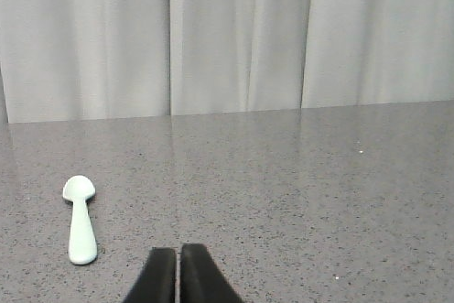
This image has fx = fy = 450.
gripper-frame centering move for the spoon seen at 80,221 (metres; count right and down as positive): -0.080, 0.123
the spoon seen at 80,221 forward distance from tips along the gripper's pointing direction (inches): 9.9
